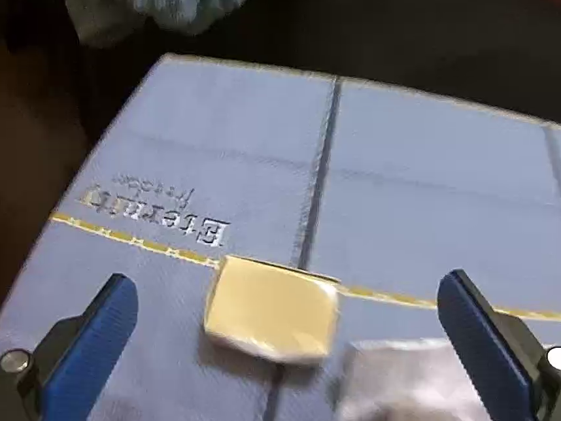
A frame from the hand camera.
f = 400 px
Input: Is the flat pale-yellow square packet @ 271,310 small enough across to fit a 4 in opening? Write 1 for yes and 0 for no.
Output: 1
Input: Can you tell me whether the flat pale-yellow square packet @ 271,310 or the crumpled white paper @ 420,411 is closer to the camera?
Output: the crumpled white paper
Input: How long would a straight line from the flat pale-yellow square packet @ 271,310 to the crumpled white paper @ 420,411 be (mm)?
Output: about 71 mm
